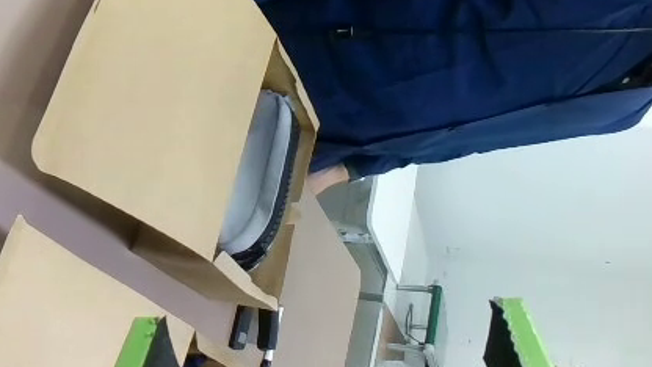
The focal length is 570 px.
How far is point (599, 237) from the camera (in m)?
3.679
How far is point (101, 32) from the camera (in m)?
0.379
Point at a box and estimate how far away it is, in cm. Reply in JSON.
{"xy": [174, 55], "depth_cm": 43.2}
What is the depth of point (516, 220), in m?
3.780
